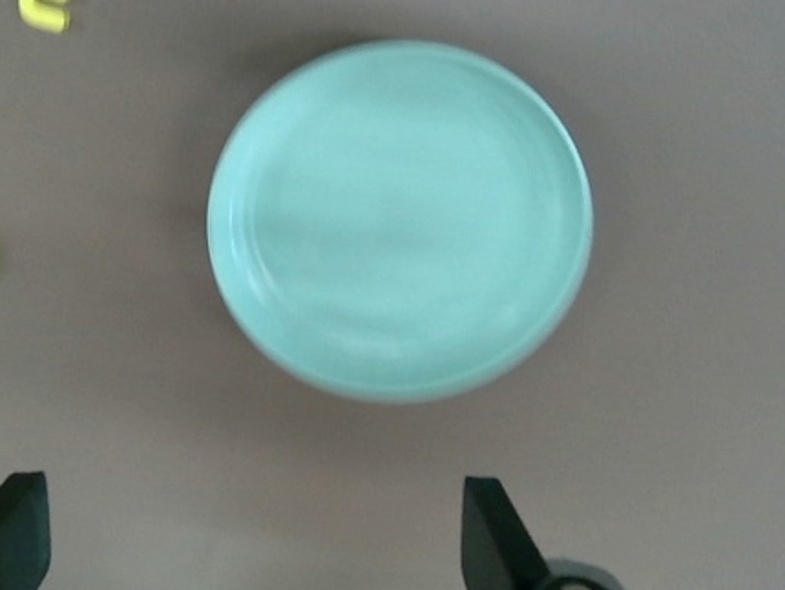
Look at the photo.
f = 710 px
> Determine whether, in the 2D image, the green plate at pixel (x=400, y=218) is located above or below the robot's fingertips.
In the 2D image, the green plate at pixel (x=400, y=218) is above the robot's fingertips.
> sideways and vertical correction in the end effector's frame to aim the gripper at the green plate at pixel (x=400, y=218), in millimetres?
The gripper should go 63 millimetres right and 44 millimetres up.
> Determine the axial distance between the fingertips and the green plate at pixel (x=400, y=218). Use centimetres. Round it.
23 centimetres ahead.
